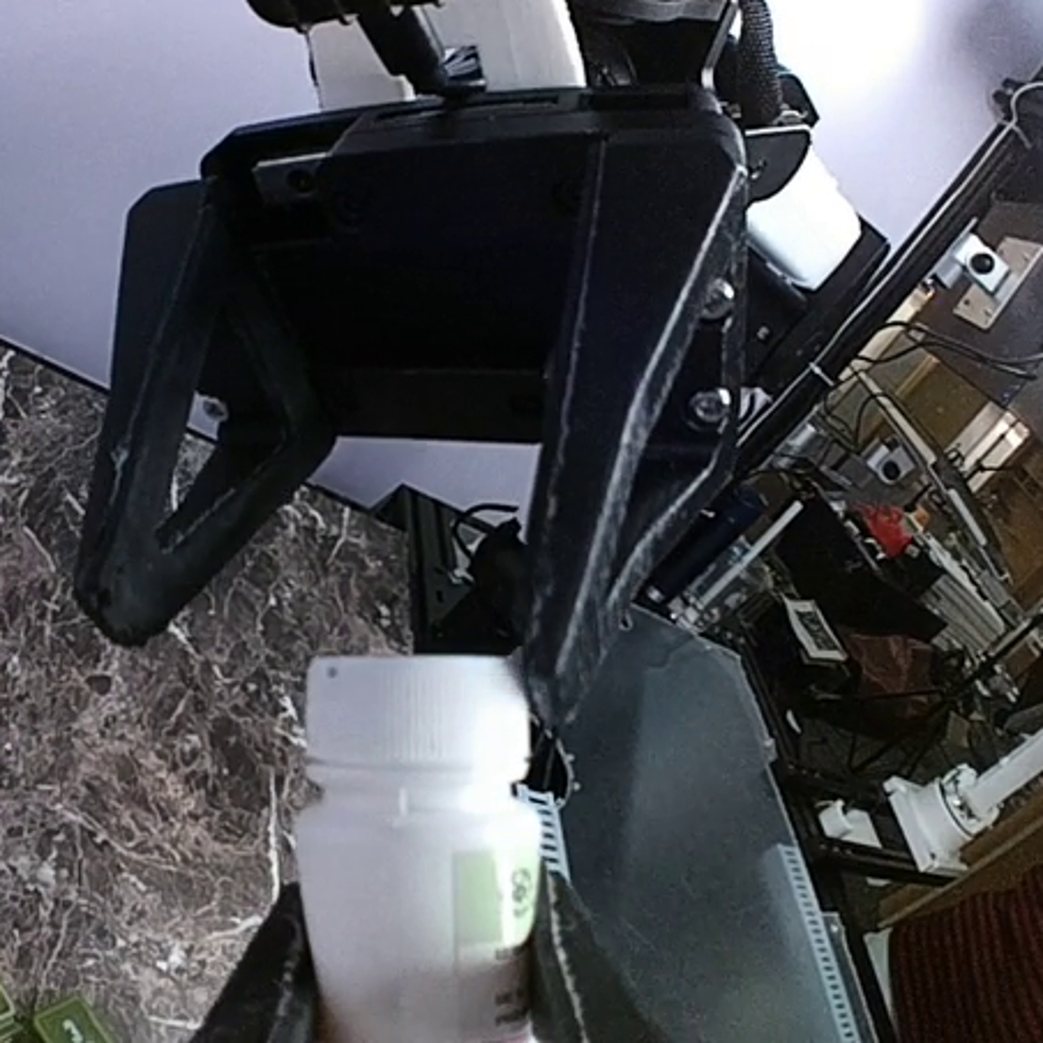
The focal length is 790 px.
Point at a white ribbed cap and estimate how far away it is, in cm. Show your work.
Pixel: (423, 709)
Opposite edges: (308, 703), (527, 720)
Span in pixels = sqrt((527 - 308)^2 + (720 - 703)^2) = 220 px
Actual span ≈ 2.4 cm
Depth = focal length * actual span / span in pixels = 790 * 2.4 / 220 = 8.6 cm
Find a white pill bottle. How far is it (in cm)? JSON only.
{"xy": [418, 845], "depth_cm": 7.3}
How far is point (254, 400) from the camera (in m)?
0.153
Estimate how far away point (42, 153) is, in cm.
60.4
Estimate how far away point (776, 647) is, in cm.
280.3
